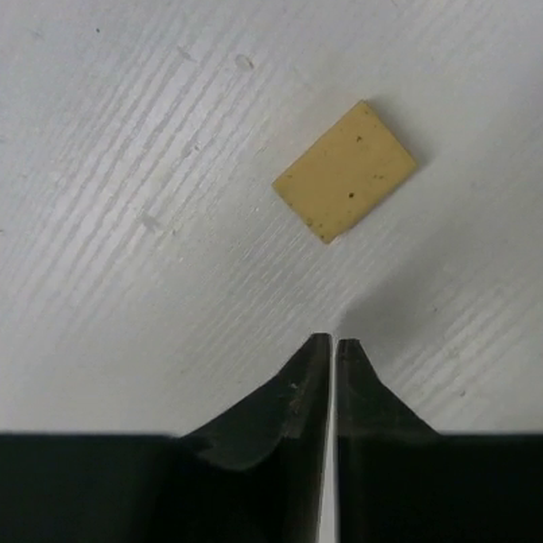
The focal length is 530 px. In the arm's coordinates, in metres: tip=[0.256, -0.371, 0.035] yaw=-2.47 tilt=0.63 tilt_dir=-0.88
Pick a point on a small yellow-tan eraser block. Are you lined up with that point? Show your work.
Small yellow-tan eraser block: at (355, 163)
Going straight down, the gripper lands at: (333, 334)
Gap right in the picture ~ 0.007 m
Gap up in the picture ~ 0.051 m
Picture right, in the arm's axes = (cos(yaw), sin(yaw)) = (cos(-2.47), sin(-2.47)) = (-0.783, -0.622)
Picture up, in the arm's axes = (-sin(yaw), cos(yaw)) = (0.622, -0.783)
Move = gap right * picture right + gap up * picture up = 0.007 * (-0.783, -0.622) + 0.051 * (0.622, -0.783) = (0.026, -0.044) m
Target = tip + move = (0.256, -0.371) + (0.026, -0.044) = (0.282, -0.415) m
Length of the move = sqrt(0.026**2 + (-0.044)**2) = 0.051 m
Lined up (within 0.02 m)? 0.051 >= 0.02, so no
